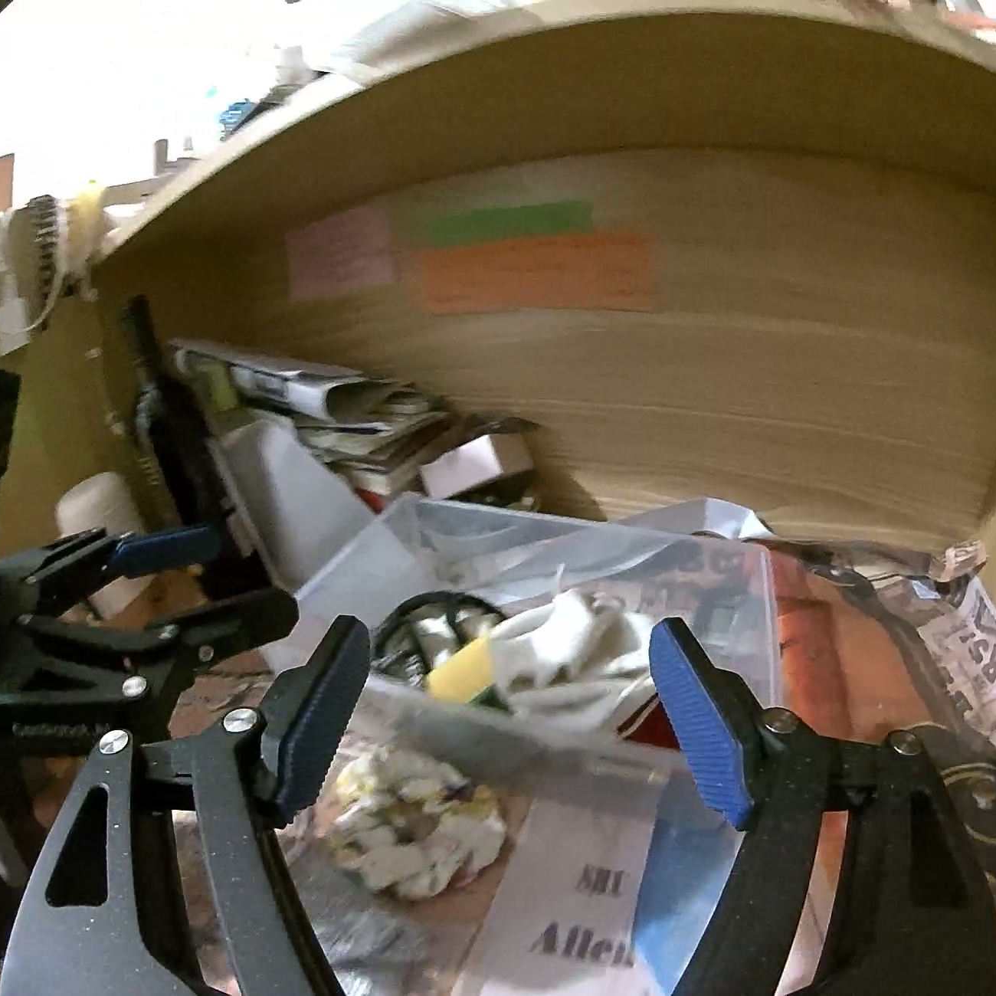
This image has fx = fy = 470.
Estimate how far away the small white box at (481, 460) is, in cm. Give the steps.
Physical size: about 9.6 cm
Endpoints: (422, 481), (525, 445)
Apparent size = sqrt((525 - 422)^2 + (481 - 445)^2) = 109 px
Depth = focal length * physical size / apparent size = 470 * 9.6 / 109 = 41.4 cm
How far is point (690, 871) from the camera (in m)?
0.16
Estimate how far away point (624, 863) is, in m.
0.17
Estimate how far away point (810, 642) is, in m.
0.28
